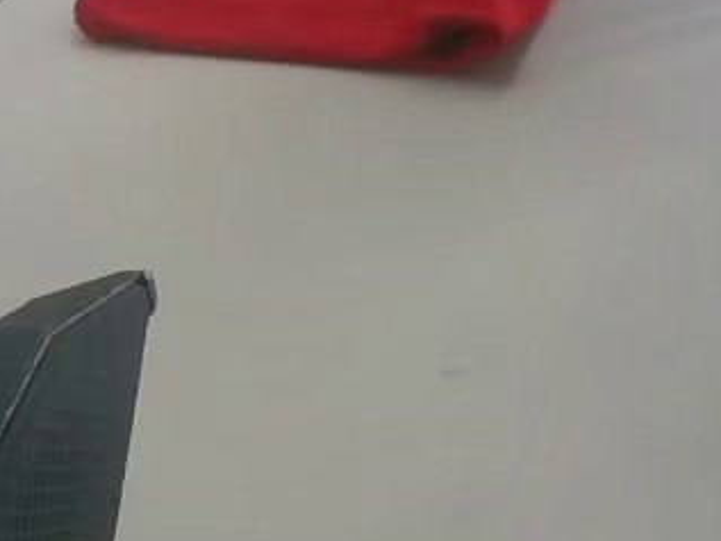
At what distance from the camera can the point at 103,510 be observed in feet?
0.27

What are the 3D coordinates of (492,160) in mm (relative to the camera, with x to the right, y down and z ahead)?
(48, -41, 329)

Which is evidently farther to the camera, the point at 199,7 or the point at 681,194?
the point at 199,7

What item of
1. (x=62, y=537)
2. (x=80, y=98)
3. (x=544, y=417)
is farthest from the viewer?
(x=80, y=98)

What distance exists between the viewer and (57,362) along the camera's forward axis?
74mm

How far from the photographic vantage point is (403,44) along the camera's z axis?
0.39 m

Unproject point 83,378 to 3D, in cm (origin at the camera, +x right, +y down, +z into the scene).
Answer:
(-2.4, 0.9, 7.9)

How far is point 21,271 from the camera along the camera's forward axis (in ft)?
0.94

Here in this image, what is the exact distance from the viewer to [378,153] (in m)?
0.33

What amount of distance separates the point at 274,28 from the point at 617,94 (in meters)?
0.16

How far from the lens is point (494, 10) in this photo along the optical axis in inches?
15.59

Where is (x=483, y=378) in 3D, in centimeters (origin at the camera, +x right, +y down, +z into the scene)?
(3.2, 2.8, 24.0)

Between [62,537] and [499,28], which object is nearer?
[62,537]

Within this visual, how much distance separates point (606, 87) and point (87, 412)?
332 millimetres

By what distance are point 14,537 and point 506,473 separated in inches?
6.40

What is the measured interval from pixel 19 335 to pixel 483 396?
0.567 ft

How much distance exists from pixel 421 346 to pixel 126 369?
0.539ft

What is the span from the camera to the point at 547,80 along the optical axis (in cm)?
37.8

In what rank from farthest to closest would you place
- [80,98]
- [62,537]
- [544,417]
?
[80,98] > [544,417] > [62,537]

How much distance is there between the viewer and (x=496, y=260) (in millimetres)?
281

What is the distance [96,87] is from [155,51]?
0.04 m

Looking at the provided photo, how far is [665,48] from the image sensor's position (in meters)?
0.40

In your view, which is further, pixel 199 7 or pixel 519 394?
pixel 199 7
